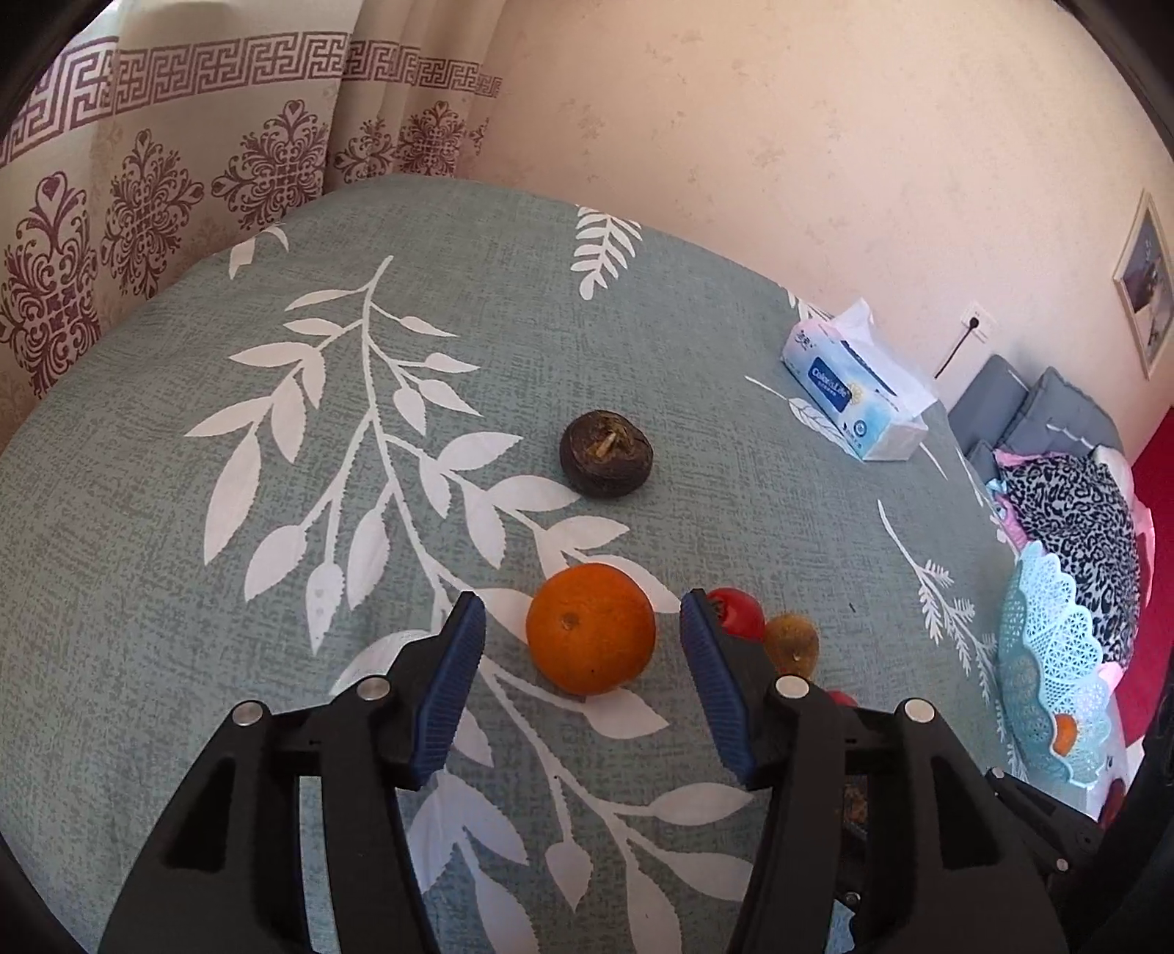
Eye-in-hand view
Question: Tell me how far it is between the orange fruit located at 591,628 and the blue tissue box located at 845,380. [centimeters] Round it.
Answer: about 29 centimetres

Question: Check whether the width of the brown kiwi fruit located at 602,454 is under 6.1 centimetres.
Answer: yes

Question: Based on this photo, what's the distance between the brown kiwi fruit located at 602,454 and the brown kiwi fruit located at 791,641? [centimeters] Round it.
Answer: about 10 centimetres

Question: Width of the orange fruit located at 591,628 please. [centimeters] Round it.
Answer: about 4 centimetres

